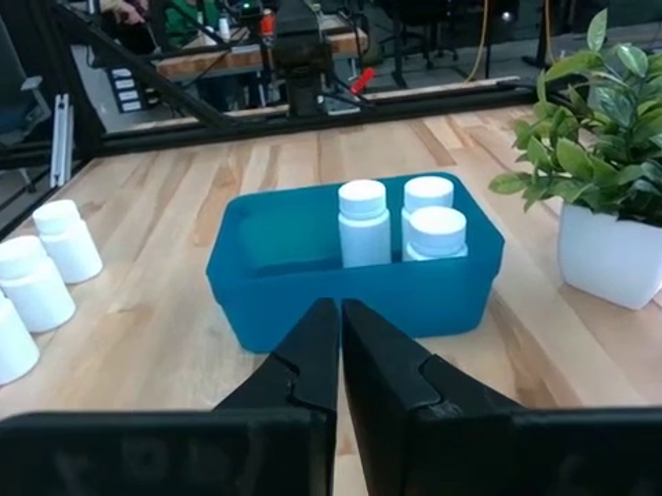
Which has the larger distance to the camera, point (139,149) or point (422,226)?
point (139,149)
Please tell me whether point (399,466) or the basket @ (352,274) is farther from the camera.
the basket @ (352,274)
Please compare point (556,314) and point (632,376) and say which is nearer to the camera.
point (632,376)
